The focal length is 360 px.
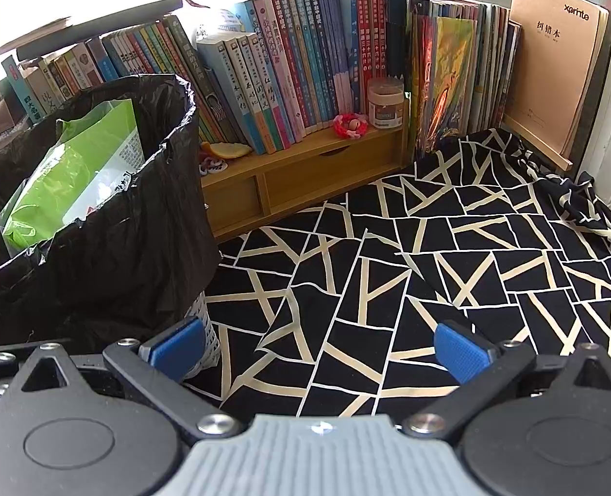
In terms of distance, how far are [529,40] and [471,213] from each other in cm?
31.4

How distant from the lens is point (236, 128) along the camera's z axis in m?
0.463

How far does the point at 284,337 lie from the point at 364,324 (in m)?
0.086

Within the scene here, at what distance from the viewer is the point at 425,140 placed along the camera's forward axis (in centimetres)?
52.8

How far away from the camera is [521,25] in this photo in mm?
428

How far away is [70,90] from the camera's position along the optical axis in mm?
341

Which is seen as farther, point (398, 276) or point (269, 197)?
point (269, 197)

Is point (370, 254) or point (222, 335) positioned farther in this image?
point (370, 254)

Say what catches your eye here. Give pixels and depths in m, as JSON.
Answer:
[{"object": "brown notebook", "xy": [556, 69], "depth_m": 0.405}, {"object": "bin", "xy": [99, 254], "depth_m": 0.164}, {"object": "green package", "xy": [80, 166], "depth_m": 0.234}, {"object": "small jar", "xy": [386, 103], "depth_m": 0.475}, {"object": "wooden shelf", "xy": [307, 176], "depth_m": 0.512}]

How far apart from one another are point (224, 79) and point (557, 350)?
498mm

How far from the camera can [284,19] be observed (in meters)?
0.390

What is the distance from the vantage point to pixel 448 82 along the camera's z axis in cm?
47.3

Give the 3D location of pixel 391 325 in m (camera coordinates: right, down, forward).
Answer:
(0.090, 0.083, 0.371)

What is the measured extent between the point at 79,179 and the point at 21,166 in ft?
0.461

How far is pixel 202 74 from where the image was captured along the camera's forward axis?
415 millimetres

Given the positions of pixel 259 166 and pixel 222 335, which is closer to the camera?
pixel 222 335

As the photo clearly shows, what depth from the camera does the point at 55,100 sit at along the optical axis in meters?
0.338

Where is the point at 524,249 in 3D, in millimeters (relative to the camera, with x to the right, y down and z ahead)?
(291, 4, 419)
